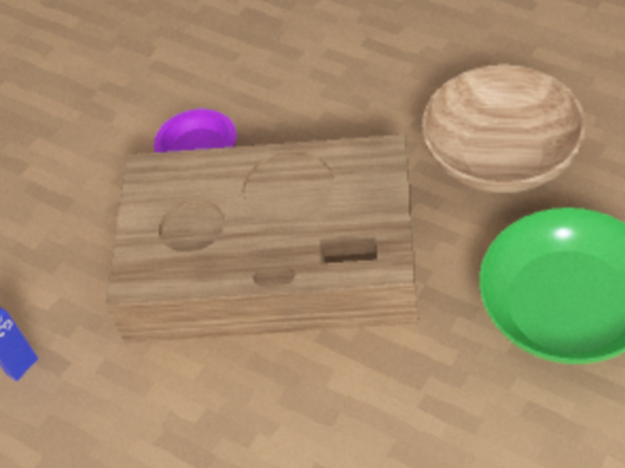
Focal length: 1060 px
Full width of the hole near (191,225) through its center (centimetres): 4
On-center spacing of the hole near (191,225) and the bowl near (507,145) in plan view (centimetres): 20
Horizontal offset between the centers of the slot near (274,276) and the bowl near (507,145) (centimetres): 18
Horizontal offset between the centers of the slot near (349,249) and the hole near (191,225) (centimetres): 9
